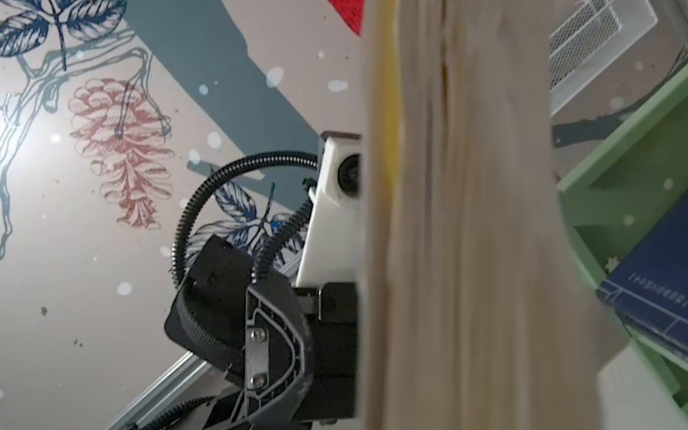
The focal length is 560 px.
The distance from the camera to the spot at pixel x=290, y=88 is 0.725 meters.
The estimated depth of the spot at pixel x=674, y=24 from the camera is 0.719 meters.
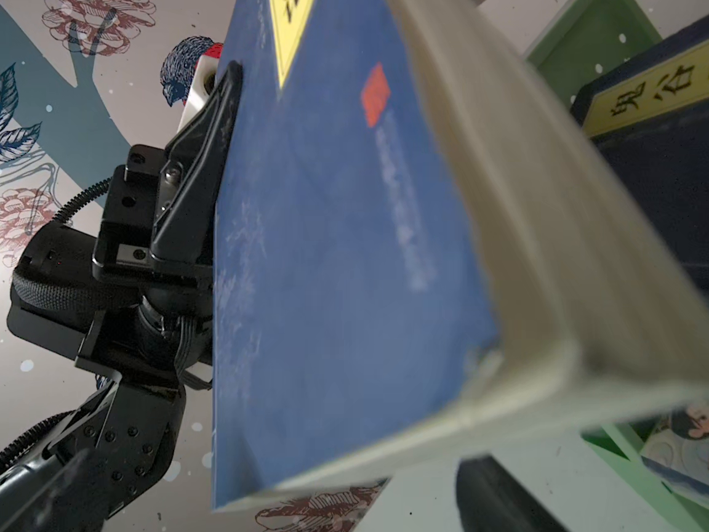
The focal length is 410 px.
The distance from the camera to the spot at pixel x=79, y=138 is 0.541 meters.
The estimated depth of the spot at pixel x=53, y=430 from the camera is 0.257 meters.
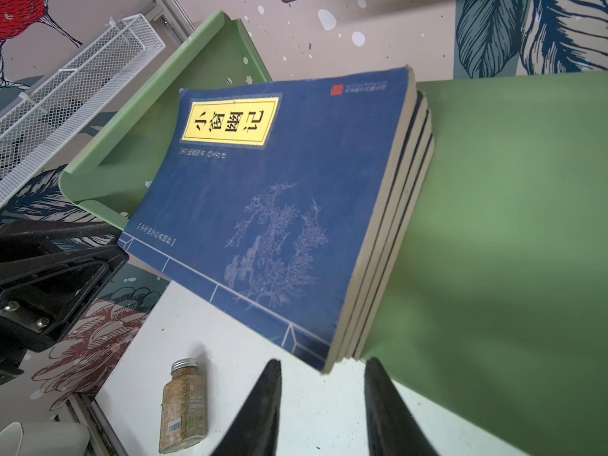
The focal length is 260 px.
The distance from the camera to the spot at pixel x=269, y=241 is 0.130 meters.
The estimated depth of the spot at pixel x=600, y=223 from the camera is 0.108 meters.
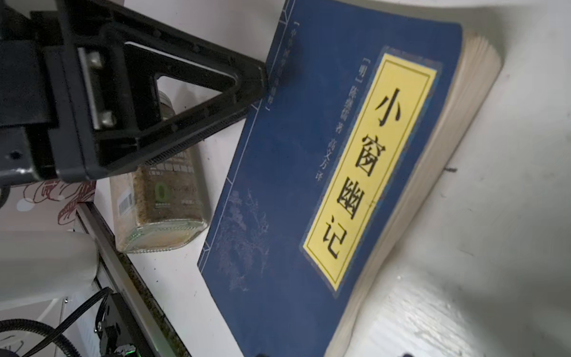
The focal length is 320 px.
The distance from the camera to the spot at pixel x=197, y=214 is 0.244 meters.
The estimated depth of the spot at pixel x=400, y=337 from the camera is 0.131 meters.
